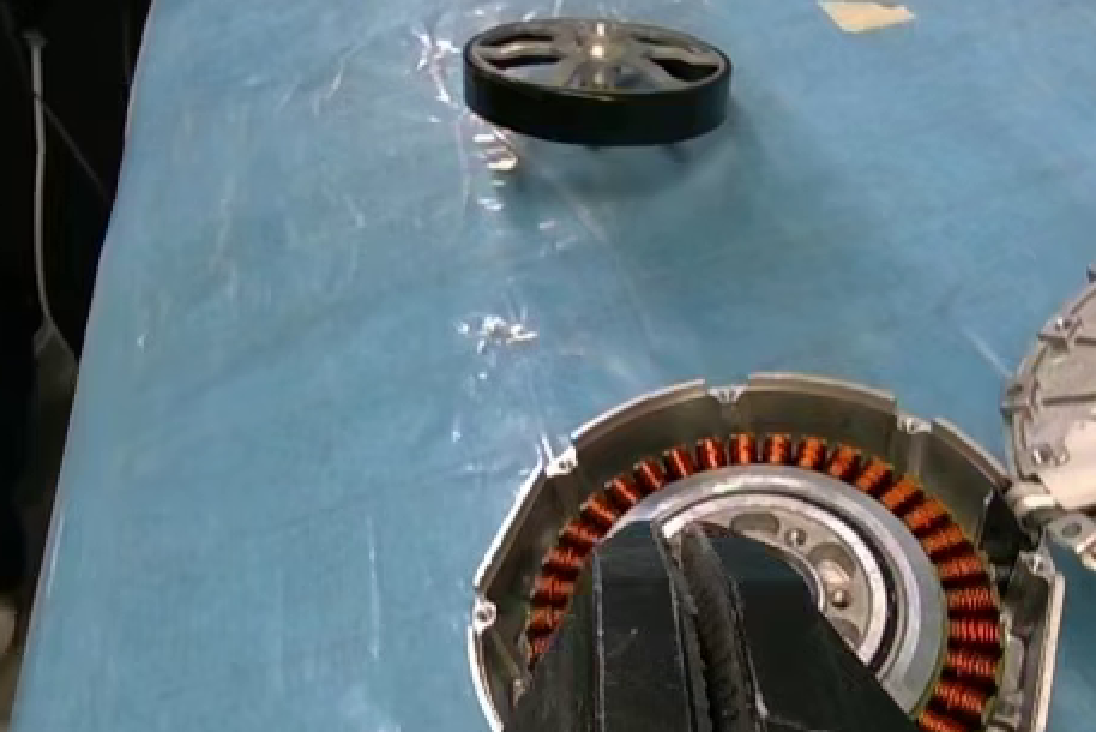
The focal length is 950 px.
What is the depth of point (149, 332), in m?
0.27
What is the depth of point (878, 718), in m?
0.07
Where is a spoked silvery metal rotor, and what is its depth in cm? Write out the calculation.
Pixel: (559, 78)
Edge pixels: (466, 82), (730, 82)
Span in the image = 730 - 466 = 264 px
Actual span ≈ 7.6 cm
Distance = focal length · actual span / span in the image = 950 · 7.6 / 264 = 27.3 cm
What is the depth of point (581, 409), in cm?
22.2
